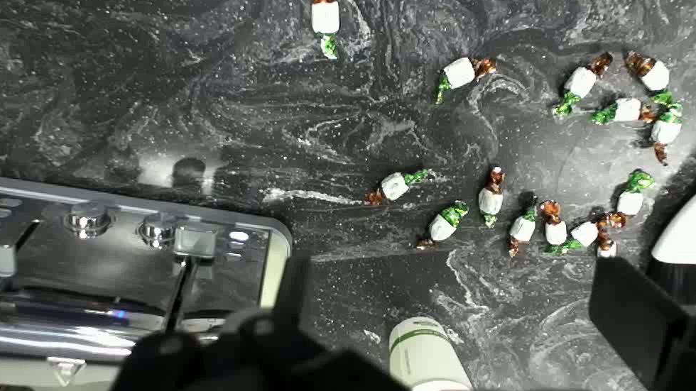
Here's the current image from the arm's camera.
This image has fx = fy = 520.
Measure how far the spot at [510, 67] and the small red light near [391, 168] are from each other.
No small red light in view.
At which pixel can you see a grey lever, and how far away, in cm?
[195, 243], 40.8 centimeters
